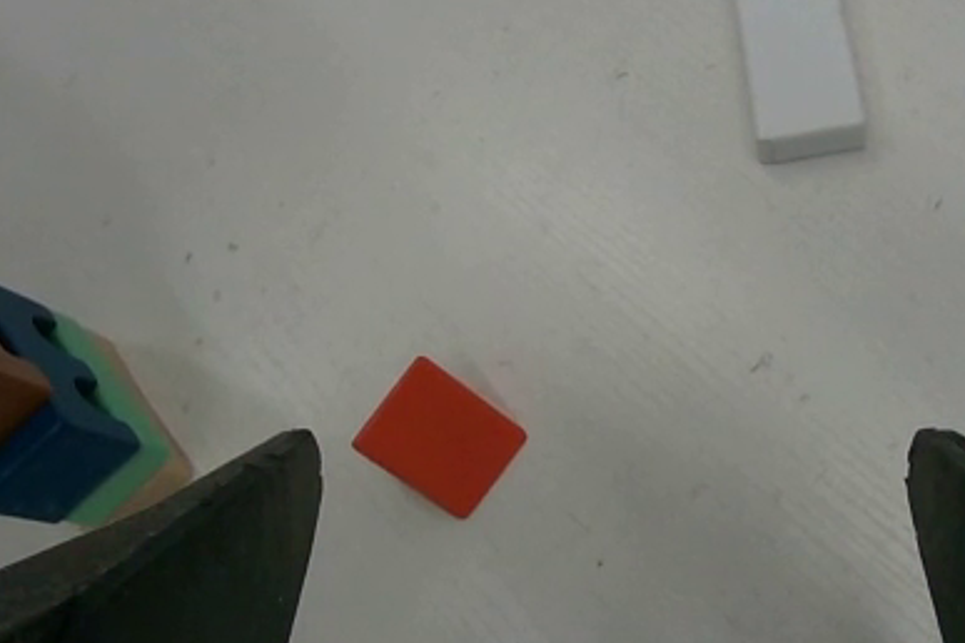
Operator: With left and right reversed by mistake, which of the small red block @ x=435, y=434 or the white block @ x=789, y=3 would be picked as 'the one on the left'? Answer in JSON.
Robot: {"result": "the white block"}
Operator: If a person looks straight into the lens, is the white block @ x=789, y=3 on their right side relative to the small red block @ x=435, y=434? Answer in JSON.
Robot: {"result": "no"}
